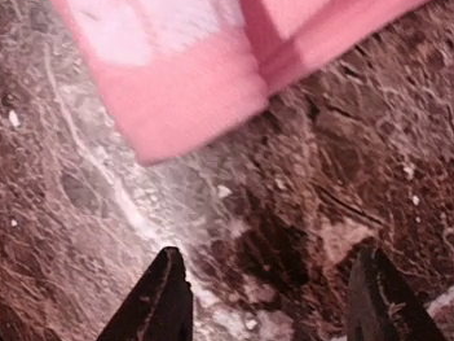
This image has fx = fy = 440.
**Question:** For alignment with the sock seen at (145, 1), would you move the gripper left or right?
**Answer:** left

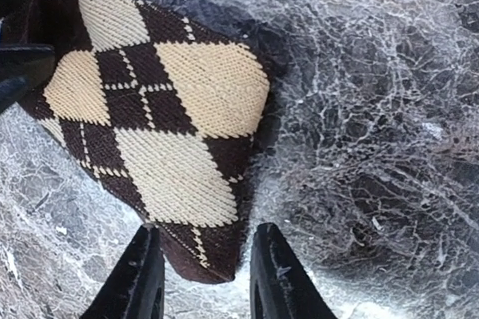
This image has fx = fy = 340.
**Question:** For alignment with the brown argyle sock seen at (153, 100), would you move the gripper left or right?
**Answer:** left

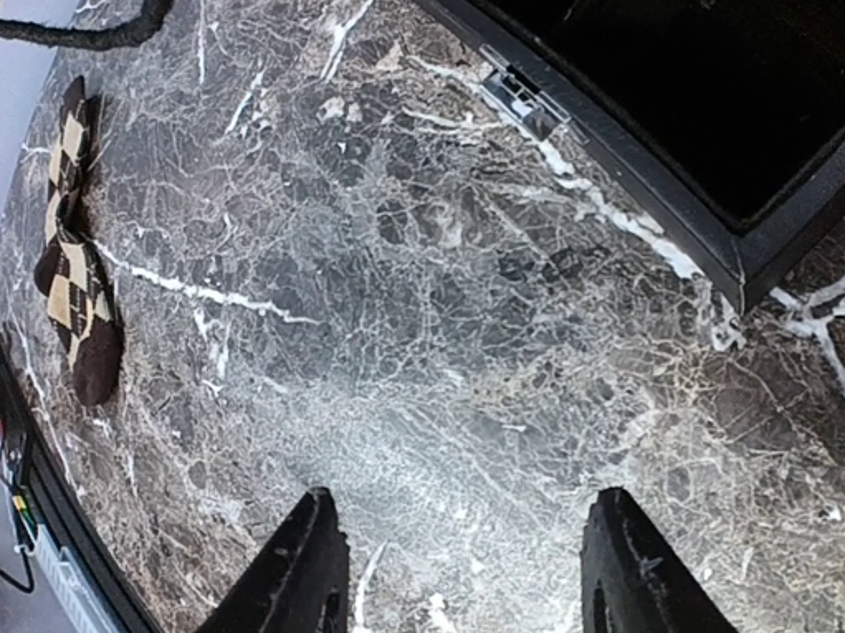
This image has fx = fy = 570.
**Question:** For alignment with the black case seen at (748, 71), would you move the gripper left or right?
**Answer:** right

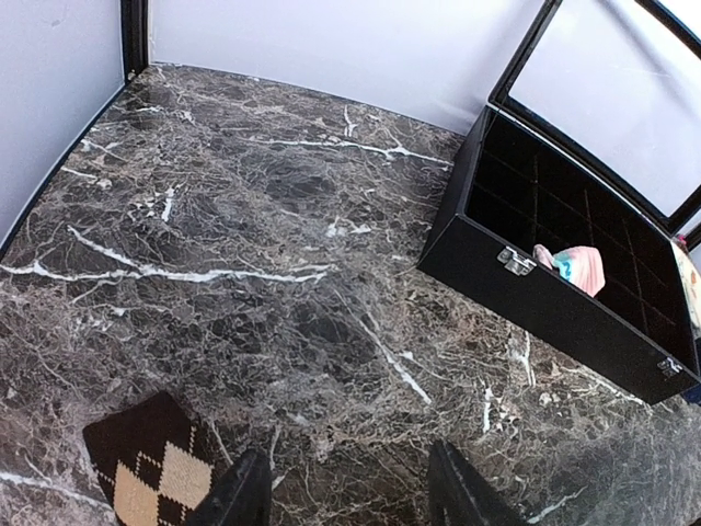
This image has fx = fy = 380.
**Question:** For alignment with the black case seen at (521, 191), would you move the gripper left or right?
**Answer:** right

